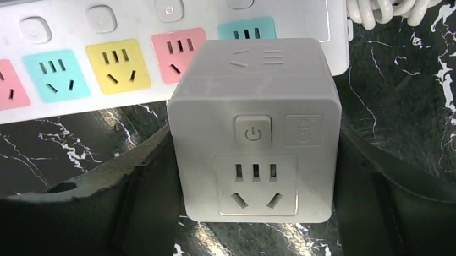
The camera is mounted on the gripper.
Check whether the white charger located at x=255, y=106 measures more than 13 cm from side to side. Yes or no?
no
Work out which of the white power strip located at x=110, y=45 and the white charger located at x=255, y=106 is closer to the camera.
the white charger
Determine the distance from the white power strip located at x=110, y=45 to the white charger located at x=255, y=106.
approx. 13.3 cm
